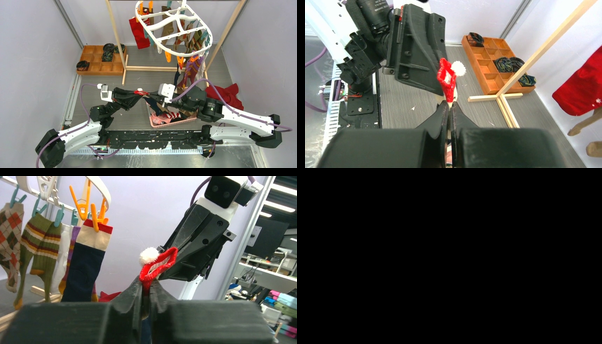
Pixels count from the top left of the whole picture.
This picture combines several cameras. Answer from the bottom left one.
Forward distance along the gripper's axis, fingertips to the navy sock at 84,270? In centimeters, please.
11.9

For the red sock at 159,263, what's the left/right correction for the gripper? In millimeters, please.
right: 13

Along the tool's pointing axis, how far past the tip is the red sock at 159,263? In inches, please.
0.3

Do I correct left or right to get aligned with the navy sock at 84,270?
left

